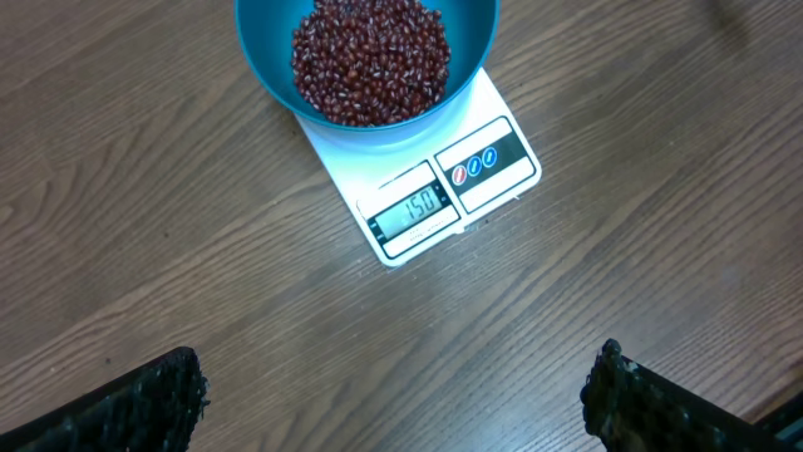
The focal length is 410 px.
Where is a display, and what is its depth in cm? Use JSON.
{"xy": [422, 205], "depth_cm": 33.2}
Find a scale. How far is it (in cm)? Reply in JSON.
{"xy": [424, 175], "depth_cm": 33.0}
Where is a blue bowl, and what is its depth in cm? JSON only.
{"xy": [269, 18], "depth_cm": 28.8}
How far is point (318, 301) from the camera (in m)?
0.343
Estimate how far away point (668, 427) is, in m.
0.071
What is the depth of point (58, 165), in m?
0.355
